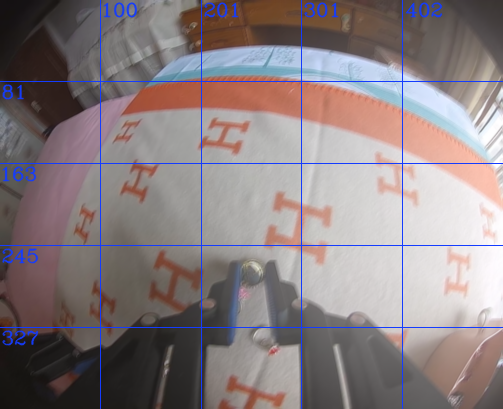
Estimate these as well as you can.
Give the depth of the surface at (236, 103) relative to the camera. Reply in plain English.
Roughly 19.4 centimetres from the viewpoint.
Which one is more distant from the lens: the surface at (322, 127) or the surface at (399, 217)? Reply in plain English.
The surface at (322, 127) is further.
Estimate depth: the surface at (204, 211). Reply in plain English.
Its depth is about 15.5 centimetres.
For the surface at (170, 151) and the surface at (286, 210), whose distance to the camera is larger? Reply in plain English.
It's the surface at (170, 151).
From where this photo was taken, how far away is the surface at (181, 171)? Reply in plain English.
17.4 centimetres.
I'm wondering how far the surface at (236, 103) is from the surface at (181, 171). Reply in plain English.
Straight line: 10.2 centimetres.
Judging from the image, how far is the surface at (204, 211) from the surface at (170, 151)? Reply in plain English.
Just about 8.7 centimetres.
